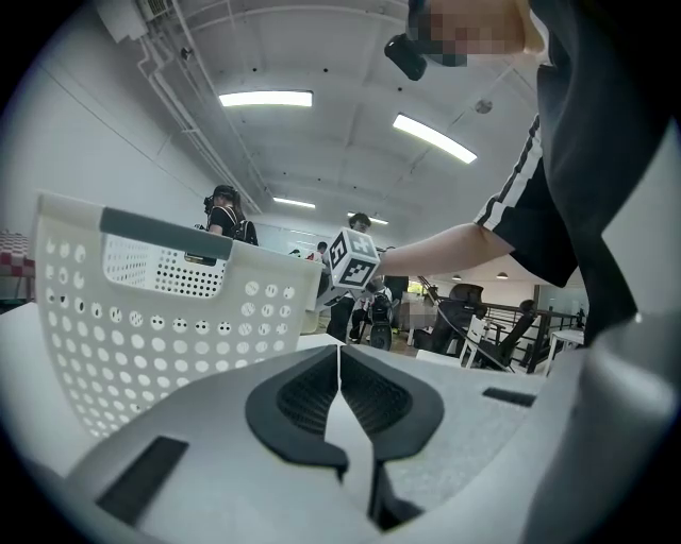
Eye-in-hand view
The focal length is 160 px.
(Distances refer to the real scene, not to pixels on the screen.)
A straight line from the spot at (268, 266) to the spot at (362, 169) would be 4.16 m long.
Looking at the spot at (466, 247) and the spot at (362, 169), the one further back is the spot at (362, 169).
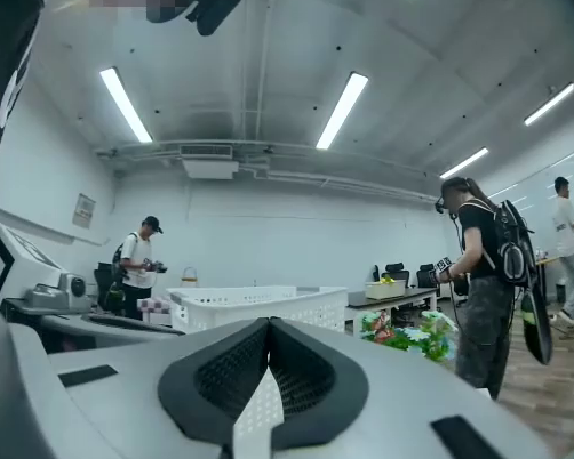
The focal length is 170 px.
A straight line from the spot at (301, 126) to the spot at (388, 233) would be 2.95 m long.
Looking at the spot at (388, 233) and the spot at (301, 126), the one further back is the spot at (388, 233).
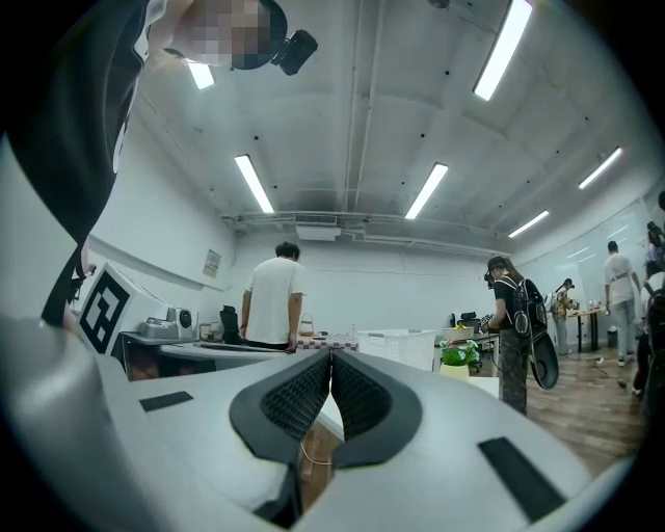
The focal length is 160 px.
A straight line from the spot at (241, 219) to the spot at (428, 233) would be 4.39 m long.
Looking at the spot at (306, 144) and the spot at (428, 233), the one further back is the spot at (428, 233).
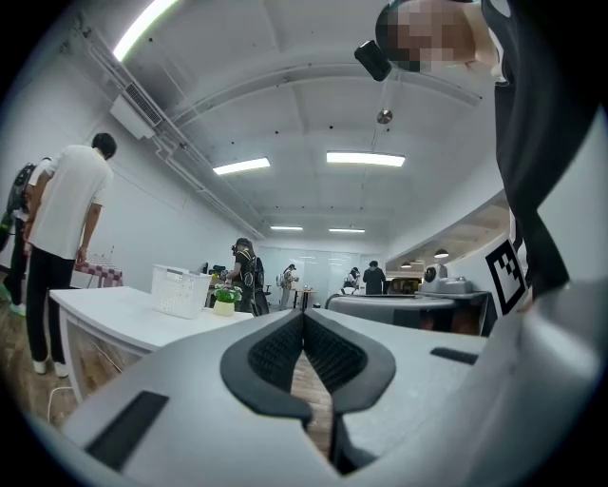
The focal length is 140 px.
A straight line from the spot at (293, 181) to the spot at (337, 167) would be 1.27 m long.
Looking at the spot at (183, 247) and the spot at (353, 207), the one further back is the spot at (353, 207).
